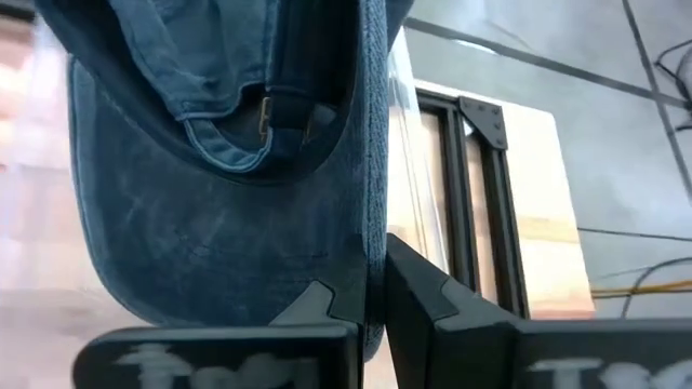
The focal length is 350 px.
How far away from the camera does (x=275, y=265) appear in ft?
0.514

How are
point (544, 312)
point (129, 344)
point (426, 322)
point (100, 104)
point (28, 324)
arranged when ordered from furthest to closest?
point (544, 312), point (28, 324), point (100, 104), point (426, 322), point (129, 344)

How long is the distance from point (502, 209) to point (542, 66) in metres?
1.962

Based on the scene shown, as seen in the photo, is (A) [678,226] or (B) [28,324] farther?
(A) [678,226]

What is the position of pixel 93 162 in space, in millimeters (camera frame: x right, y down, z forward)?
(-115, -15, 161)

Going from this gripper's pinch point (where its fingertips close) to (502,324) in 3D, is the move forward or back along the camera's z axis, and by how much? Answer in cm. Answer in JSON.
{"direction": "back", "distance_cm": 6.8}

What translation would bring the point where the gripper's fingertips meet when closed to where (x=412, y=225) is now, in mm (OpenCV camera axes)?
(59, 12, 249)

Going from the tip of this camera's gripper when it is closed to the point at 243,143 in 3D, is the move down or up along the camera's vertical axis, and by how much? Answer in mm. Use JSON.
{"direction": "up", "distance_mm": 43}

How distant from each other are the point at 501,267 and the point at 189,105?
12.87 inches

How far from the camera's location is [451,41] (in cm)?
173.9

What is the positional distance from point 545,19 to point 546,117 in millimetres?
2127

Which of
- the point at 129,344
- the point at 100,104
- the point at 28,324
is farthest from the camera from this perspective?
the point at 28,324

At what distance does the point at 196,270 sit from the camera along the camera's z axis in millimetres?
163

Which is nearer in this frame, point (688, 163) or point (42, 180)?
point (42, 180)

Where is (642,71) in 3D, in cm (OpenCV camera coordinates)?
(201.7, -83.1, 235.1)

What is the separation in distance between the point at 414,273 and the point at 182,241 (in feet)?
0.415

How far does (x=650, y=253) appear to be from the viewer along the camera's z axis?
1735mm

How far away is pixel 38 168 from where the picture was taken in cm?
27.3

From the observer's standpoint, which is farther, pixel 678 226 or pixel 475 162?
pixel 678 226

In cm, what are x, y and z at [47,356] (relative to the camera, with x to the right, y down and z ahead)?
(-20.3, 11.0, 23.9)

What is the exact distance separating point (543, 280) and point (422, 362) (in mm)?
380

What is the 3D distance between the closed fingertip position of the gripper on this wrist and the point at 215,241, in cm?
8.9

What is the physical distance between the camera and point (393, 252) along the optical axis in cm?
9.1

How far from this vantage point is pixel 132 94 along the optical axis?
163mm

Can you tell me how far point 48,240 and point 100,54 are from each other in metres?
0.181

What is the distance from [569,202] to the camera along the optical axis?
1.440 ft

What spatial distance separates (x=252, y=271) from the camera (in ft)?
0.522
